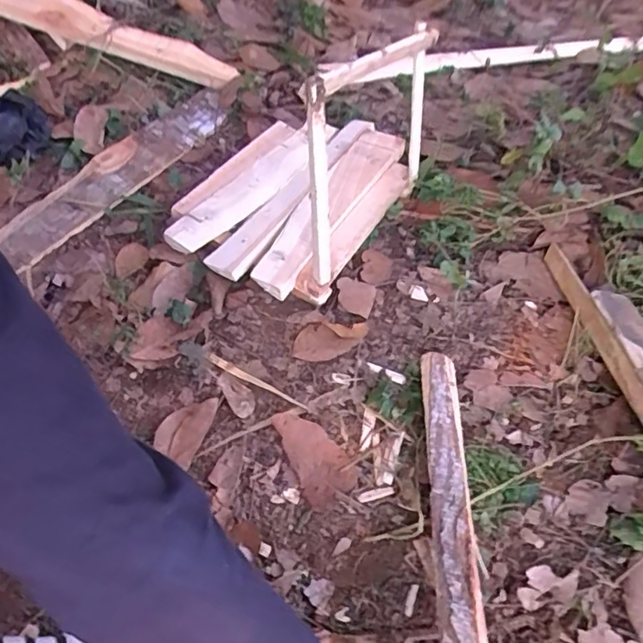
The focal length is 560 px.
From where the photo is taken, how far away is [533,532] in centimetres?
55.1

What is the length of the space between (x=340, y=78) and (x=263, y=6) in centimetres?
83.1

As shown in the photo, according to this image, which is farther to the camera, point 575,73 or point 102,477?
point 575,73

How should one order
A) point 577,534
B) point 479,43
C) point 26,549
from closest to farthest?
point 26,549, point 577,534, point 479,43

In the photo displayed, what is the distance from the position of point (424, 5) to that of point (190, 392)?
39.44 inches

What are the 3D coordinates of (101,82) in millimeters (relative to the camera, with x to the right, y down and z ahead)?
(-392, -426, 994)

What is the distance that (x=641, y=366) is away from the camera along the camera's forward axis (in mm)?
600

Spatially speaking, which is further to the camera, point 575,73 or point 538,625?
point 575,73

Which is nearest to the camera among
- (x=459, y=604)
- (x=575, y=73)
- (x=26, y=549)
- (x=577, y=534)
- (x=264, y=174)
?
(x=26, y=549)

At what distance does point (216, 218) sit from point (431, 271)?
0.311 m

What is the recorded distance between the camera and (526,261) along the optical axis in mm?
777

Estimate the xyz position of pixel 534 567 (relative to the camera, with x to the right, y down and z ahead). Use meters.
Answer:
(0.198, 0.229, 0.524)

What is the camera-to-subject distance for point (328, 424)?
634mm

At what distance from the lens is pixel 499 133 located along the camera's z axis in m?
0.902

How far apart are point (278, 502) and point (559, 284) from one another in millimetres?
464

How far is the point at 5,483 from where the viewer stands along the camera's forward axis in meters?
0.230

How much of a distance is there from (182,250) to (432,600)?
525mm

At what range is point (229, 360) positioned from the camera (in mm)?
689

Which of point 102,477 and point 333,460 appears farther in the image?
point 333,460

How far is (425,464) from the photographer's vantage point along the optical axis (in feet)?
1.939

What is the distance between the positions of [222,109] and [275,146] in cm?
16.3

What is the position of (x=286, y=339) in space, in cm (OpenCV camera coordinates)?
(-4.4, 2.3, 71.5)

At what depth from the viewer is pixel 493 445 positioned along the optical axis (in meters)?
0.609
